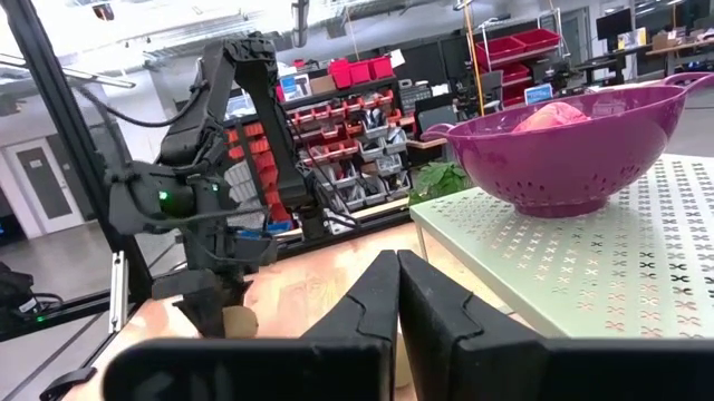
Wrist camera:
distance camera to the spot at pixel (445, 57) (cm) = 458.9
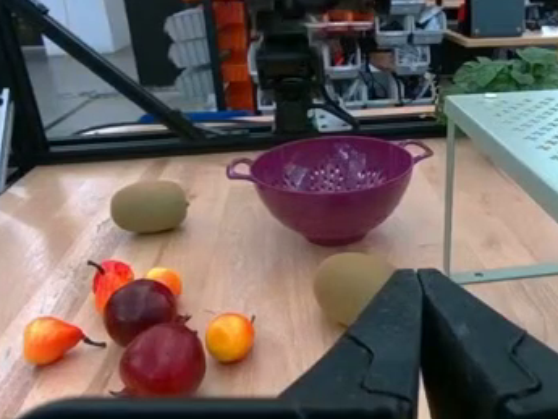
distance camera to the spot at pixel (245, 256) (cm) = 48.5
